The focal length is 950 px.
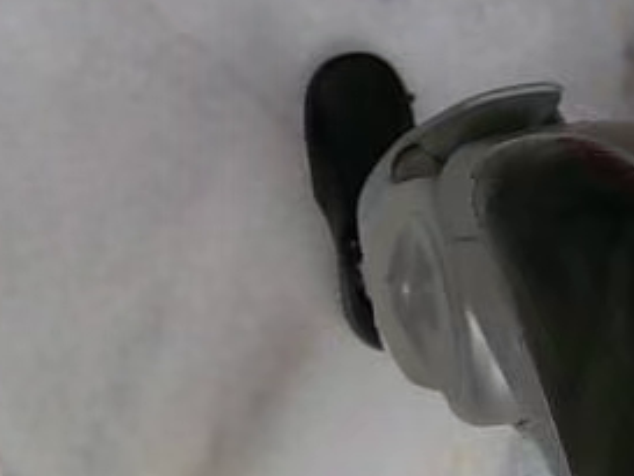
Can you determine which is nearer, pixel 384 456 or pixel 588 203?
pixel 588 203

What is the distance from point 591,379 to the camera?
0.284 feet

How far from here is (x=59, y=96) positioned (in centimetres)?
61.5

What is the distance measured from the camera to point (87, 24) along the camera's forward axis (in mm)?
607

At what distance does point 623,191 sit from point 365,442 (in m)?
0.605

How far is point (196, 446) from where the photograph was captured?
67.0 centimetres

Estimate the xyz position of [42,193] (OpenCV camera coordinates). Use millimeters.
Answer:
(-186, -29, 628)

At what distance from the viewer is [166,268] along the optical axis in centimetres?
64.4

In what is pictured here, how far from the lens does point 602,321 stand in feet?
0.275

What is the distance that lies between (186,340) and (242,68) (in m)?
0.189

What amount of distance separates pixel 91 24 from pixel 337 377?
0.955ft

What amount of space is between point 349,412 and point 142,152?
226 mm

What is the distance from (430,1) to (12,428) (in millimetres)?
409

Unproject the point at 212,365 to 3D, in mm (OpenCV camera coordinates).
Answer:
(-73, 87, 659)

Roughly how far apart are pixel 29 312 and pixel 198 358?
122 mm

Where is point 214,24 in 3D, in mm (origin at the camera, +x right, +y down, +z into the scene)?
(-67, -141, 613)

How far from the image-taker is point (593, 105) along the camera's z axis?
64.4cm

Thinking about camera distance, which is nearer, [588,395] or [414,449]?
[588,395]

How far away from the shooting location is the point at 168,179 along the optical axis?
0.632 metres

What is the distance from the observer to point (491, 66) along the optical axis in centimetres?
63.3
